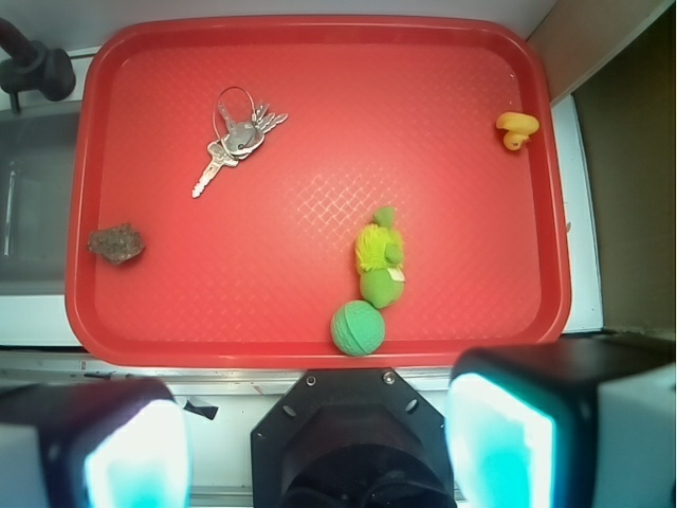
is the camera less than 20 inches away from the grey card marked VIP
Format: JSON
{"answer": null}
Estimate the camera's range to the red tray at 318,349. [inches] Format: JSON
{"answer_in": 10.3}
Give a pixel on the rock, and its distance along the optical axis in inches. Format: JSON
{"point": [116, 242], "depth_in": 10.4}
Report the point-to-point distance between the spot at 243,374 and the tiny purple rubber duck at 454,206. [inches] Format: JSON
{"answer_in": null}
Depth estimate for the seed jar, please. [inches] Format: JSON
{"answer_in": null}
